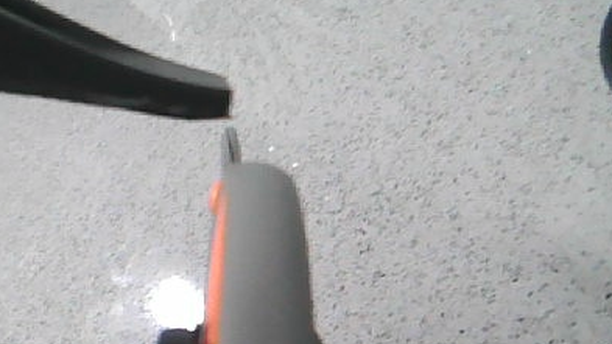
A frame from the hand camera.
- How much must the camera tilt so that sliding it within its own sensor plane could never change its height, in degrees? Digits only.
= 52
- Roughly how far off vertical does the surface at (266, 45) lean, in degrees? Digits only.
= 90
